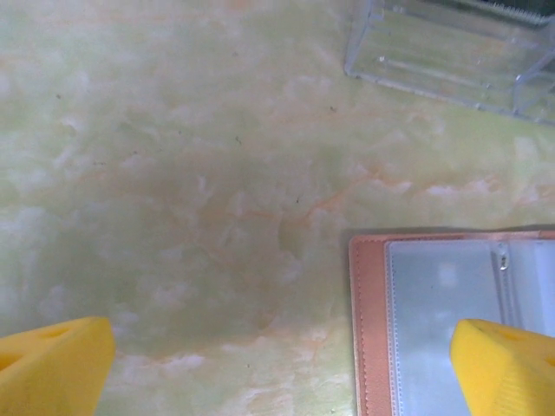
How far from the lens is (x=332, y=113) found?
181 millimetres

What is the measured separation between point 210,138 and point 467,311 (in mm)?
151

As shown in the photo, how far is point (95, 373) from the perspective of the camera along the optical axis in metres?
0.086

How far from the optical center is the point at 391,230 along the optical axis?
173 mm

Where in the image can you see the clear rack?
(451, 52)

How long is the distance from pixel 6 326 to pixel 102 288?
0.137ft

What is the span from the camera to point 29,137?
0.528 feet

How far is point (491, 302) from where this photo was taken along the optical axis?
16.3 cm

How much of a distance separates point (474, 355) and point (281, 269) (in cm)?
9.4

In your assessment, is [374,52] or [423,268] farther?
[374,52]

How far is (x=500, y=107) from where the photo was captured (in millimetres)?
192

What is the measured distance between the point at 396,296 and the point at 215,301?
0.277 ft

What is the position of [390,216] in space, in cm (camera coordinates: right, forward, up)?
(5.8, 17.4, -0.4)

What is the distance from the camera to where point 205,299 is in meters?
0.157

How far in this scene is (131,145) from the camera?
0.166 m

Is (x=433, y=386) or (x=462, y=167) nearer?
(x=433, y=386)

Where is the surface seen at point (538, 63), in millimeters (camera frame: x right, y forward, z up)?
(141, 182, 78)

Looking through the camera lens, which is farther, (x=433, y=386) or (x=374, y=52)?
(x=374, y=52)
